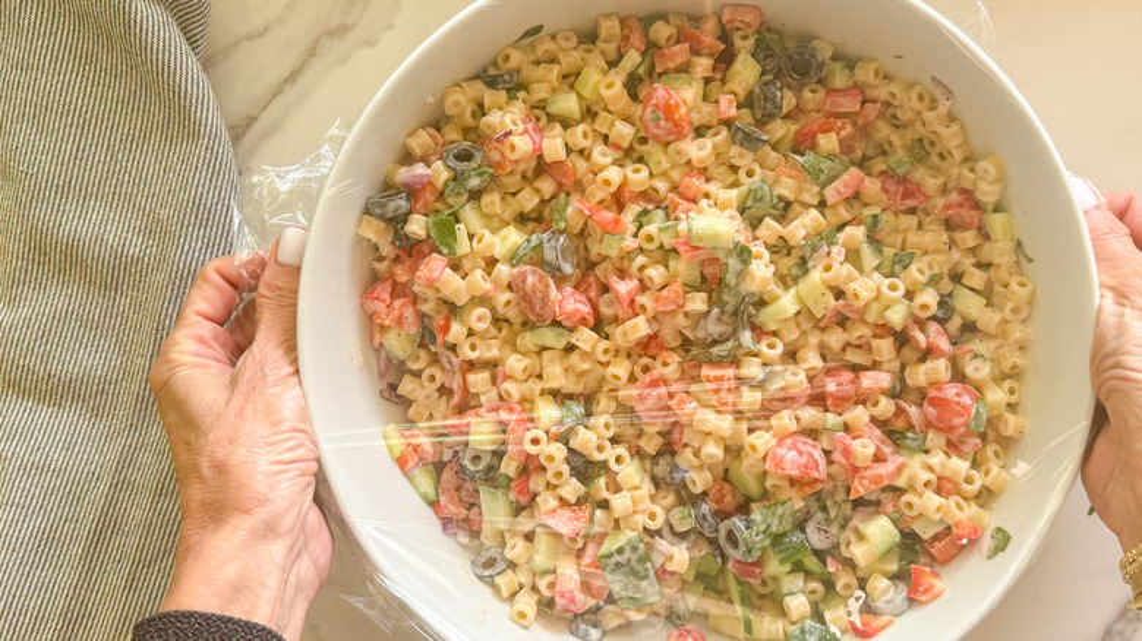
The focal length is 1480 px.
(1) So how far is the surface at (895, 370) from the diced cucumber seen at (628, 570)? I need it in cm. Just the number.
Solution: 12.3
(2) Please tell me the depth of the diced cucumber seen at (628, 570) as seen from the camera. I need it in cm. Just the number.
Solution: 54.1
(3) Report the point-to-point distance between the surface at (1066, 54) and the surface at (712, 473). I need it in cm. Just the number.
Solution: 23.3
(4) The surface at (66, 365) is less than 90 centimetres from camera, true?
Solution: Yes.
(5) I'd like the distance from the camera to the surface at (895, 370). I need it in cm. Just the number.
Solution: 55.0
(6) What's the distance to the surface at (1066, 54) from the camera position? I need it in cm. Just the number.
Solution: 60.8
